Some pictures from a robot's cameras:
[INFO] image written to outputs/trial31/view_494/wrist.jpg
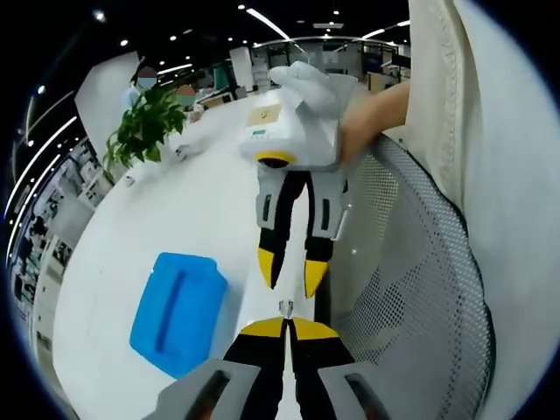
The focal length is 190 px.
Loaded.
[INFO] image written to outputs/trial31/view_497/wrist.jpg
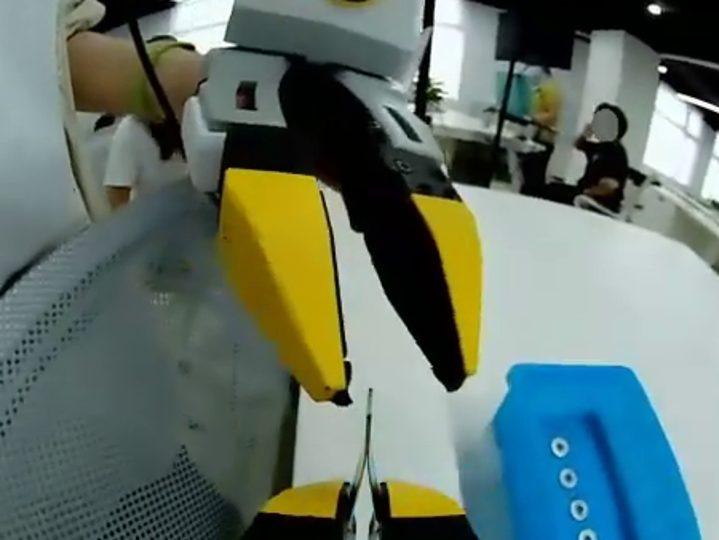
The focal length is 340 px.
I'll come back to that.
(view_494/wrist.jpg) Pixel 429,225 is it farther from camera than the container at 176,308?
Nope.
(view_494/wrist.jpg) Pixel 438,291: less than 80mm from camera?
Nope.
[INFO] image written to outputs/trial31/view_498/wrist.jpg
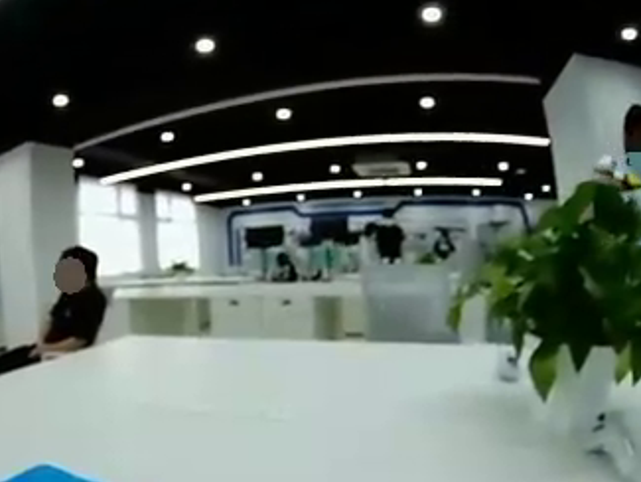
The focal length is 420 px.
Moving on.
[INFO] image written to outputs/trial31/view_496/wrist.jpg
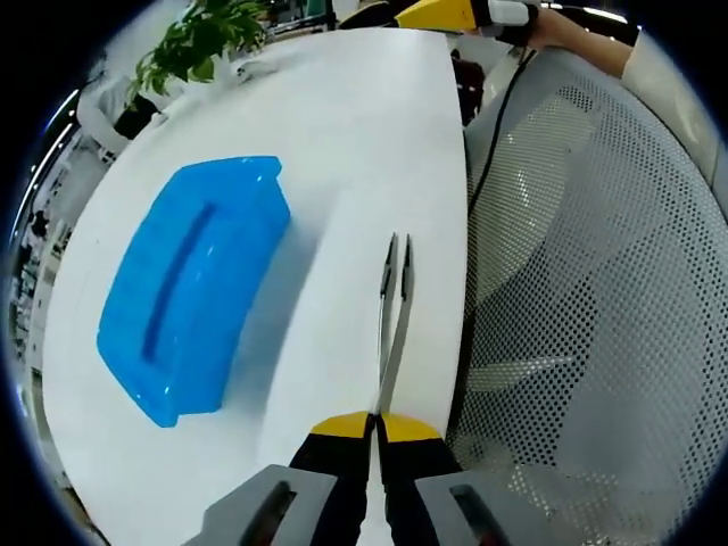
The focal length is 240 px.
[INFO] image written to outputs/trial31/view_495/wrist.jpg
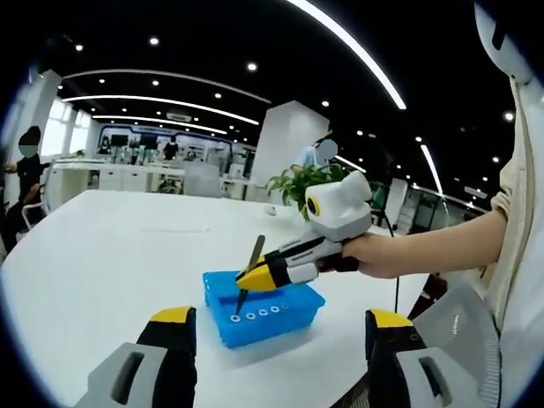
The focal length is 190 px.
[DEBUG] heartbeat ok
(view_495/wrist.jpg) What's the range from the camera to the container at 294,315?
About 226mm.
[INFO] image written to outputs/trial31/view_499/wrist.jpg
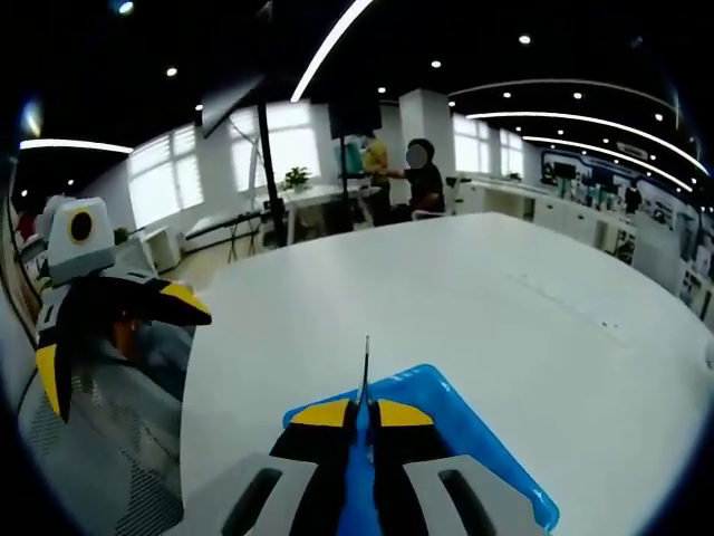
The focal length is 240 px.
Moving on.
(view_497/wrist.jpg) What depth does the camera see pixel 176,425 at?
About 158mm.
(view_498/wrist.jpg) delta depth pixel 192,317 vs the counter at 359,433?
About 3307mm.
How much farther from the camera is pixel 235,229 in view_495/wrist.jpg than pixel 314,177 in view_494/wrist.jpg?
521mm.
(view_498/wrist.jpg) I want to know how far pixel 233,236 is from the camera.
About 5618mm.
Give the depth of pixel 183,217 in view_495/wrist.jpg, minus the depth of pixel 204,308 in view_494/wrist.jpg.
474mm.
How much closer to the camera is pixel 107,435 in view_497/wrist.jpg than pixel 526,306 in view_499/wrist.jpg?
190mm.
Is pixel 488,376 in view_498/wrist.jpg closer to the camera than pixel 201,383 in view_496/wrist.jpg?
Nope.
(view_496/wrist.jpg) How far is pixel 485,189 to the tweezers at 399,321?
About 151mm.
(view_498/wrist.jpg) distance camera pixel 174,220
About 5261mm.
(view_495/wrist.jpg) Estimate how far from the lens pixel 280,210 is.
About 1248mm.
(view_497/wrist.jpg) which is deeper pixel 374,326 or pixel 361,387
Pixel 374,326.
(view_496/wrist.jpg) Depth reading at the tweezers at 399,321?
About 140mm.
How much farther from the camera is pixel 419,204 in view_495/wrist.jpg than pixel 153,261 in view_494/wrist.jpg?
3936mm.
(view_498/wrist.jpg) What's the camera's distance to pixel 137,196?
About 5334mm.
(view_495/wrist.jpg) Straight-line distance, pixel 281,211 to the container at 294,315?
About 978mm.
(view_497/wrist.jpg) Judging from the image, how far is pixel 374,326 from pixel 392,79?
About 214mm.
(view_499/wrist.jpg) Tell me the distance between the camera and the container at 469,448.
About 126mm.
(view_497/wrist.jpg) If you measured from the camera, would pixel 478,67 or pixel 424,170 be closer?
Pixel 424,170.
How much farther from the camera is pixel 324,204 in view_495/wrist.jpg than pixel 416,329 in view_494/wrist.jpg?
83mm.
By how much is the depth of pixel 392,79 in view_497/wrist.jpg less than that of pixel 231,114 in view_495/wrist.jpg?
4478mm.
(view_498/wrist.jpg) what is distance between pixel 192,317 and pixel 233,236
About 1955mm.
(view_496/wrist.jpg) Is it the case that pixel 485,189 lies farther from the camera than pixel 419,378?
Yep.
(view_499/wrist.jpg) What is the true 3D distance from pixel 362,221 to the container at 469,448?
About 2379mm.
